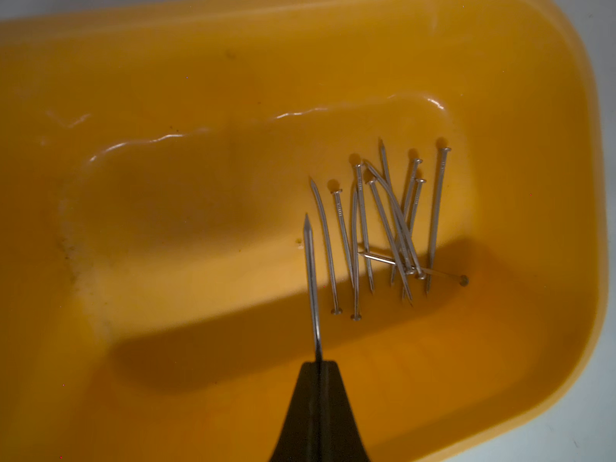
Input: Camera-to-surface at (x=78, y=294) range? In cm, please. Just the number.
Output: 13.6
Input: Would you say the box @ (x=538, y=100) sits under 6 cm away from the camera? Yes or no?
Output: No
Input: Estimate the real-world distance between the surface at (x=117, y=433) and the surface at (x=431, y=324). In cm, please. Just the number.
Output: 17.3
